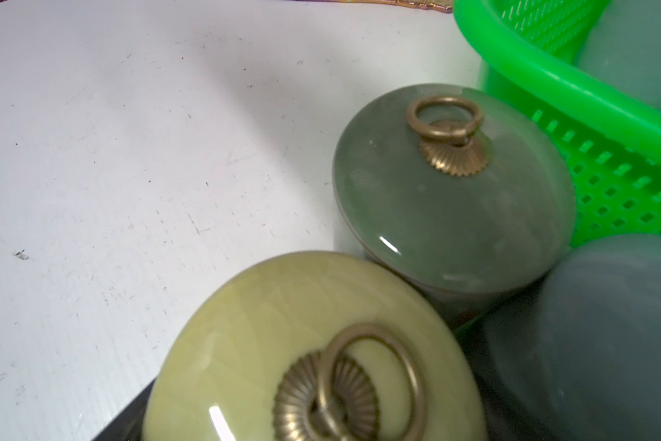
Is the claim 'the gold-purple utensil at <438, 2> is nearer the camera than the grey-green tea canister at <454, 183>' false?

yes

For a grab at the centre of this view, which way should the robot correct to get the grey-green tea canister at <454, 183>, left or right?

right

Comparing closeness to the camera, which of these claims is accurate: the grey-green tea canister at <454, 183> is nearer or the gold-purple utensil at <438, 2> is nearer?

the grey-green tea canister is nearer

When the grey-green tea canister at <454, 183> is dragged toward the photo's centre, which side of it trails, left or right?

right

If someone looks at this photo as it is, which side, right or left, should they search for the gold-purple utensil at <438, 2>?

right

